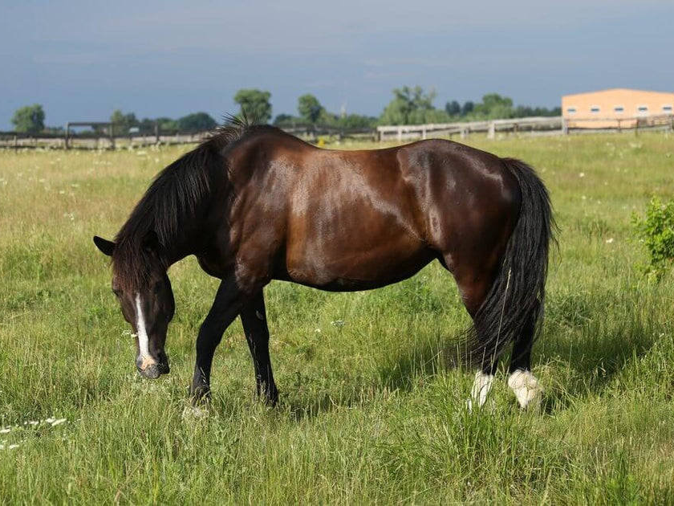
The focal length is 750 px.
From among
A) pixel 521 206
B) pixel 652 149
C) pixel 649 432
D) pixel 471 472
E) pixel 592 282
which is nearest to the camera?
pixel 471 472

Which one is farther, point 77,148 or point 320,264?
point 77,148

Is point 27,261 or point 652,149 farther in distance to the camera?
point 652,149

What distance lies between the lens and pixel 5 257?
900cm

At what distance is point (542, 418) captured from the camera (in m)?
4.88

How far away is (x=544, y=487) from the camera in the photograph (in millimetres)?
3603

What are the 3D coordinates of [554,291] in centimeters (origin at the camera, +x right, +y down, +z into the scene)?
(229, 40, 788)

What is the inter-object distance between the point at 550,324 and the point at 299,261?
305 cm

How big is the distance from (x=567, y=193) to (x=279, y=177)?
12.8 m

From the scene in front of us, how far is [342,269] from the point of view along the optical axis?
200 inches

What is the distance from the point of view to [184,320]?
738 centimetres

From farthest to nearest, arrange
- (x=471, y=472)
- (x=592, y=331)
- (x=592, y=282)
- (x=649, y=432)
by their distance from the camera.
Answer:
(x=592, y=282) → (x=592, y=331) → (x=649, y=432) → (x=471, y=472)

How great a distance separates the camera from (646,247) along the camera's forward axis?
830 centimetres

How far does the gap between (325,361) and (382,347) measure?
1.69ft

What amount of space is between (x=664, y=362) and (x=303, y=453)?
3.05 m

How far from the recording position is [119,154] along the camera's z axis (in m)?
23.4

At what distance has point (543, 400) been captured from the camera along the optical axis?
5362 millimetres

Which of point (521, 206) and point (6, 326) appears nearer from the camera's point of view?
point (521, 206)

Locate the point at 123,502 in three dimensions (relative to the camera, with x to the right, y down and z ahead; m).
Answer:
(-0.94, 1.09, 3.27)

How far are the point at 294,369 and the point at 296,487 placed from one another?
2.74m

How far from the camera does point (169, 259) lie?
4918mm

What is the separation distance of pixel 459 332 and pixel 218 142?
9.05 feet

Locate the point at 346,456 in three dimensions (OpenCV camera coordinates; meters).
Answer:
(0.05, 1.04, 3.82)
